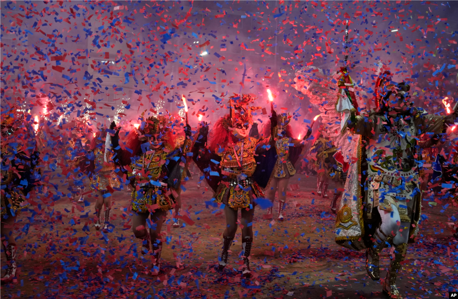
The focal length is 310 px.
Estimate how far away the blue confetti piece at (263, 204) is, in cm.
518.0
